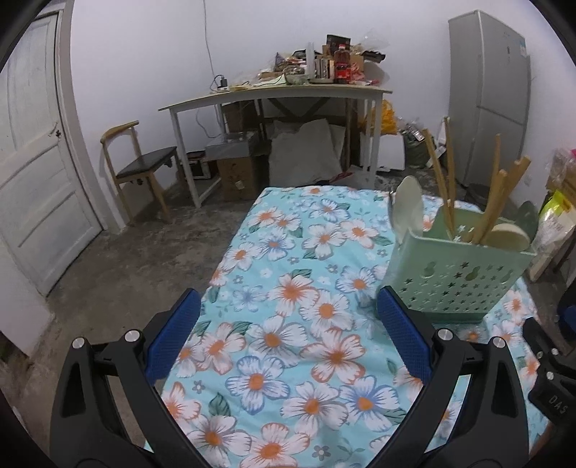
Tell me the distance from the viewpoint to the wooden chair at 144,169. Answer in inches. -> 42.4
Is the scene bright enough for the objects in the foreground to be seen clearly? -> Yes, the scene is lit well enough for the foreground objects to be seen clearly.
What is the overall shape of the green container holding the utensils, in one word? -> Rectangular
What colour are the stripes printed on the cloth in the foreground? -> The cloth in the foreground is printed with flowers rather than stripes.
